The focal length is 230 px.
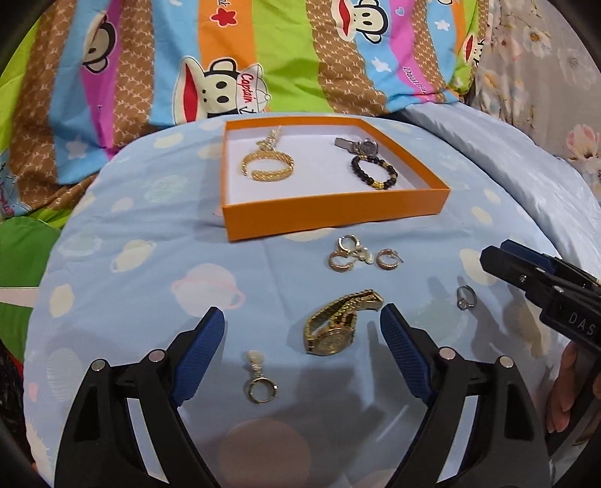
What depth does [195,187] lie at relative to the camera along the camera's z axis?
21.5 centimetres

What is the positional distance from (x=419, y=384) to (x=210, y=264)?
0.14 meters

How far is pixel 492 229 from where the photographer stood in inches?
8.02

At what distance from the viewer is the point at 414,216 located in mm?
202

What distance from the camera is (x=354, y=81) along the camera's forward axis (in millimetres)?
471

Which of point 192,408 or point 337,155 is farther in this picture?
point 337,155

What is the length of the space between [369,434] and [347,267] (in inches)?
4.32

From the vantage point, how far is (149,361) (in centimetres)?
6.4

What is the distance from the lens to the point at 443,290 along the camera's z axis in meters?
0.15

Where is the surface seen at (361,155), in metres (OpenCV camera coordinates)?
(0.078, -0.113, 0.274)

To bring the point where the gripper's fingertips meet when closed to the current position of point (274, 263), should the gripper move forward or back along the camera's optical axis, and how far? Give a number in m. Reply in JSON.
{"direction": "forward", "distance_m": 0.029}

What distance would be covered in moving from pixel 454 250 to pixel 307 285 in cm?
13.8

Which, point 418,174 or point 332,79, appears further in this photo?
point 332,79

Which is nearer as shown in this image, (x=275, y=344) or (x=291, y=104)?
(x=275, y=344)

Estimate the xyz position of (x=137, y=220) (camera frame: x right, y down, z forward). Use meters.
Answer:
(-0.155, -0.022, 0.180)

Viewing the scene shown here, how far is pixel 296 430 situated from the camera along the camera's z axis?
8.9 cm

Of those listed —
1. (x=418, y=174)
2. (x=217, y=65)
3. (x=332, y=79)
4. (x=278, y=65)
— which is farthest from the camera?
(x=332, y=79)

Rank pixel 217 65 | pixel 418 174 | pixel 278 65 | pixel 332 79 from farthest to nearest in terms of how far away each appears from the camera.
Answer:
1. pixel 332 79
2. pixel 278 65
3. pixel 217 65
4. pixel 418 174

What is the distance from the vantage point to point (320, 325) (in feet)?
0.42

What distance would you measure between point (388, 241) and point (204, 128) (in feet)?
1.12

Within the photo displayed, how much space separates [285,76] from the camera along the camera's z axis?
43.1cm

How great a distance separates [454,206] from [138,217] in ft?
1.11

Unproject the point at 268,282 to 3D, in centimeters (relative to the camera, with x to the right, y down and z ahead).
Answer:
(-2.1, 2.5, 14.9)

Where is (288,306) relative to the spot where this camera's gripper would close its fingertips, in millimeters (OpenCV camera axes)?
(-7, 3, 8)

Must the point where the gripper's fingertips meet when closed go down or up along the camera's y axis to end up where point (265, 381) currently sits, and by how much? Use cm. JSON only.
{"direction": "down", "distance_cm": 3.8}

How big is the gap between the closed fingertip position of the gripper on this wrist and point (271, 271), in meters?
0.04

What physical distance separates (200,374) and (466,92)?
128.3 cm
